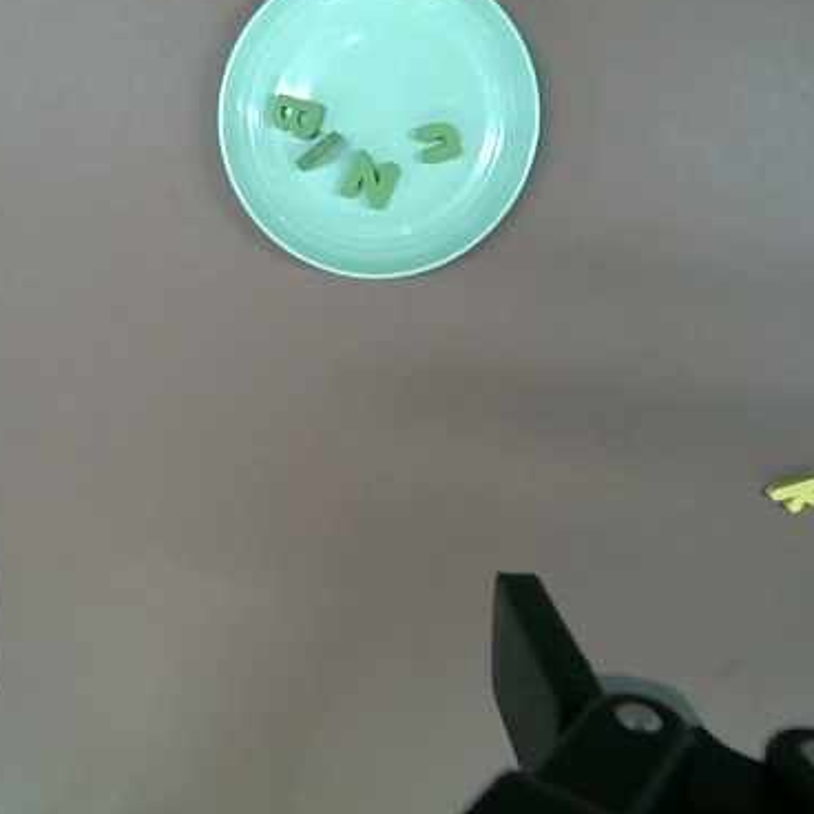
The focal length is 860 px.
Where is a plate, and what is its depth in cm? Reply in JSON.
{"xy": [383, 45], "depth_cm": 54.3}
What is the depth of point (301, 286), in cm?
58.2
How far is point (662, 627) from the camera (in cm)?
61.5
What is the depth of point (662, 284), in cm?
57.0
